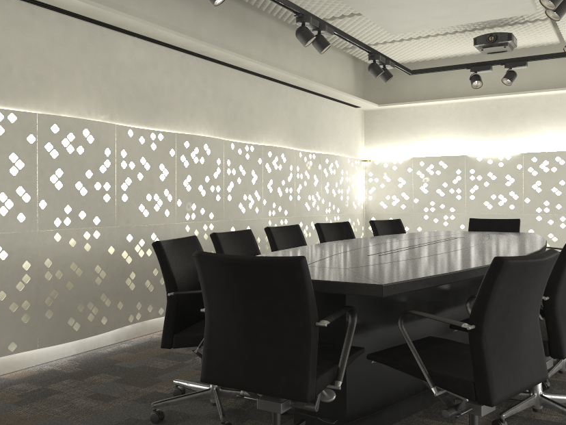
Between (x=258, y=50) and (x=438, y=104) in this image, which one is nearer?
(x=258, y=50)

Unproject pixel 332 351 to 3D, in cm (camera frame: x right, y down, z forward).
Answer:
(17, 49, 218)

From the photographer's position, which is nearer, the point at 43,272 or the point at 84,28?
the point at 43,272

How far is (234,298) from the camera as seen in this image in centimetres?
196

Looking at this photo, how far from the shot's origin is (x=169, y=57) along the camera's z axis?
4336mm

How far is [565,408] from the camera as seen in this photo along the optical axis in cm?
250

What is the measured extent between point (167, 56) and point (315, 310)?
2.97 m

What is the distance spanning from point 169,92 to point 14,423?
2.56 m

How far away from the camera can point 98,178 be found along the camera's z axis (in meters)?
3.68

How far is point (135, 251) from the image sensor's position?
3.96m

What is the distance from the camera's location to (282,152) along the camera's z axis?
5.63 m

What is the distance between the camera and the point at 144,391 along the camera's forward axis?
293 cm

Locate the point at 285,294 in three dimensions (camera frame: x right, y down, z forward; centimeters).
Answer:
(1, 25, 187)

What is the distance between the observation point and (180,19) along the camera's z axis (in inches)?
175

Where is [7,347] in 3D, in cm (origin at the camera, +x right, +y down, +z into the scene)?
(-145, 71, 316)

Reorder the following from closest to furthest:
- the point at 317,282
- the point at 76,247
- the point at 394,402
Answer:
the point at 317,282, the point at 394,402, the point at 76,247

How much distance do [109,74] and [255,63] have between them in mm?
1383

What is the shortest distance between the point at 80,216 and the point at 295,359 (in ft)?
7.23

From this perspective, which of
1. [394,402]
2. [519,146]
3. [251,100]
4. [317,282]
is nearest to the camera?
[317,282]

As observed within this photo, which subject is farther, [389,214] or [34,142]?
[389,214]

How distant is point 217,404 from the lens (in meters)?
2.51

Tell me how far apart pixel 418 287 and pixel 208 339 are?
0.73 m

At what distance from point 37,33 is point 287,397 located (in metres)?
2.57
